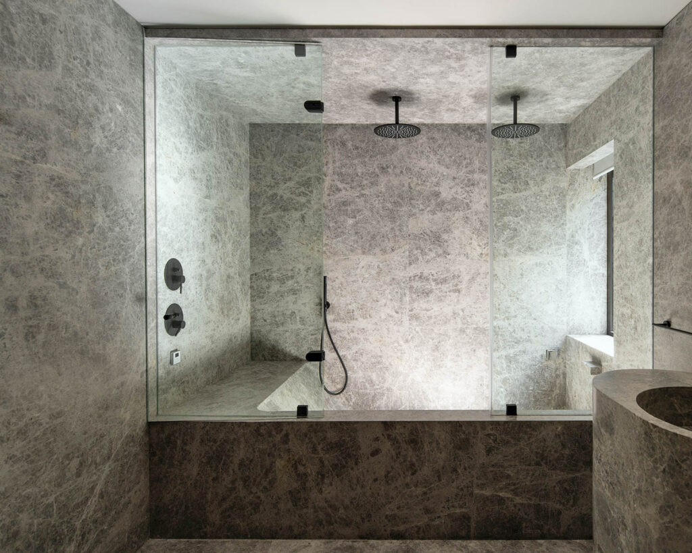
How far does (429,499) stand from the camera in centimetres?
164

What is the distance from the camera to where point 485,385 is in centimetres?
305

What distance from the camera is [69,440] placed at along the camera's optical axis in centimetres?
128

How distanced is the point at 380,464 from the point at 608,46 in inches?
82.8

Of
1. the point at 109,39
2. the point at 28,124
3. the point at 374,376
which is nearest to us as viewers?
the point at 28,124

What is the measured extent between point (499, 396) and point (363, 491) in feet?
2.37

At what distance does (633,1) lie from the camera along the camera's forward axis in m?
1.54

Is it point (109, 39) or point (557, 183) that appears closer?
point (109, 39)

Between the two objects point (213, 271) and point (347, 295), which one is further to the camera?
point (347, 295)

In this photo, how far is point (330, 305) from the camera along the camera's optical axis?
10.1 ft

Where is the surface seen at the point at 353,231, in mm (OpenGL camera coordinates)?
(55, 352, -3031)

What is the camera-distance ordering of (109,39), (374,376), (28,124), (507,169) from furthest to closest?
(374,376), (507,169), (109,39), (28,124)

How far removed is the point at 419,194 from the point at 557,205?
4.43ft

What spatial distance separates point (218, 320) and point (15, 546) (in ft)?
3.08

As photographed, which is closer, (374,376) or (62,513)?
(62,513)

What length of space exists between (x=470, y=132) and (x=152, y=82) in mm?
2220

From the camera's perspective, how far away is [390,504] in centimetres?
164

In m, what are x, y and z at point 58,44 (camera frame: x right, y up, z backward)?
(-0.92, 0.74, -1.25)

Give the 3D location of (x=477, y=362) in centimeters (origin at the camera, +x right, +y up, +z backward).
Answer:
(102, -66, -302)

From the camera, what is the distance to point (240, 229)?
1.72 m

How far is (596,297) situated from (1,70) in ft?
7.55

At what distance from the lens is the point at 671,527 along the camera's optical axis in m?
0.92

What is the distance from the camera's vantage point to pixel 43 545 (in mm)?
1189
